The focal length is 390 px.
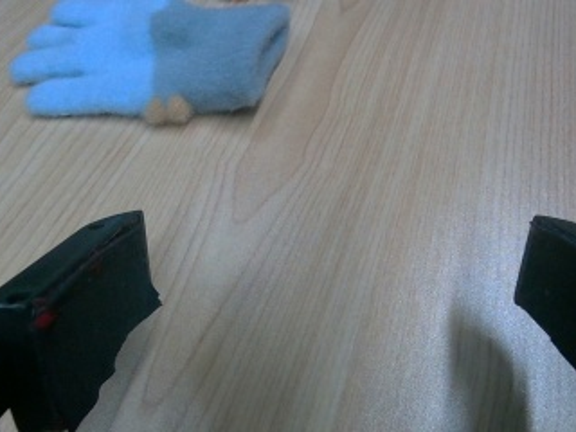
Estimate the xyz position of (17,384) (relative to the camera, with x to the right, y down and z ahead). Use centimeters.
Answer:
(-3.8, 2.4, 5.6)

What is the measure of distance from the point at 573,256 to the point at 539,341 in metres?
0.040

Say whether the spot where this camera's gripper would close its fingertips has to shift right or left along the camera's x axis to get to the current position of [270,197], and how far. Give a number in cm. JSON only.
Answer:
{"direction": "left", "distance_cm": 1.8}

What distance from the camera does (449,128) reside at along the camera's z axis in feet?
0.476

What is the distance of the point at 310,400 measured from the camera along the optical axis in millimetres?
100

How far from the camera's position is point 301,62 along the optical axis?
17.4 centimetres

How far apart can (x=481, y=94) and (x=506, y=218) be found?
58 millimetres

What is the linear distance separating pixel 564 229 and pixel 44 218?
6.18 inches

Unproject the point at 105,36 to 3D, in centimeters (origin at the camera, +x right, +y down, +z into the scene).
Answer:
(-8.3, -8.2, 17.9)

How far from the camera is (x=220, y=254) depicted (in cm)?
12.6

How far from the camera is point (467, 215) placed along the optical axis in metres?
0.125

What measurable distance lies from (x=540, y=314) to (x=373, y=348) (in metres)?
0.041

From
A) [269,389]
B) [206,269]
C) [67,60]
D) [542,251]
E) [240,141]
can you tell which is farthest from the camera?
[67,60]

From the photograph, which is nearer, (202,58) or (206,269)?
(206,269)

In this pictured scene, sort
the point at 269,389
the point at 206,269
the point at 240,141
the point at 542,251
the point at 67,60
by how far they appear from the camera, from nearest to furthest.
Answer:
the point at 542,251 < the point at 269,389 < the point at 206,269 < the point at 240,141 < the point at 67,60

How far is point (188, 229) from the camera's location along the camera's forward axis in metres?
0.132

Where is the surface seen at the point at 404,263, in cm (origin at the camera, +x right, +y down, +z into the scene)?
(3.5, 1.5, 11.8)

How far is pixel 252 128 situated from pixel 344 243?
62 millimetres

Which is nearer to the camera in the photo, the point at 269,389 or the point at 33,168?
the point at 269,389

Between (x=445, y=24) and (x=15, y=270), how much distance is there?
0.202 m

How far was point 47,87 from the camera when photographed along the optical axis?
171mm

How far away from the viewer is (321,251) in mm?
123

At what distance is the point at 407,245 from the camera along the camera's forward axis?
121 millimetres

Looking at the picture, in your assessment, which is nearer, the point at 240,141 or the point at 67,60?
the point at 240,141

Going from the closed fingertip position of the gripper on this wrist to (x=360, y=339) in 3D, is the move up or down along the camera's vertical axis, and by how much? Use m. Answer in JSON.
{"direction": "down", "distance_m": 0.026}

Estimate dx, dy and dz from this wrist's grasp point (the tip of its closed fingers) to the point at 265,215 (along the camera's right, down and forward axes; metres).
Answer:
(-0.020, -0.008, 0.019)

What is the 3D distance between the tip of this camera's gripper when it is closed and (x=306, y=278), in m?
0.014
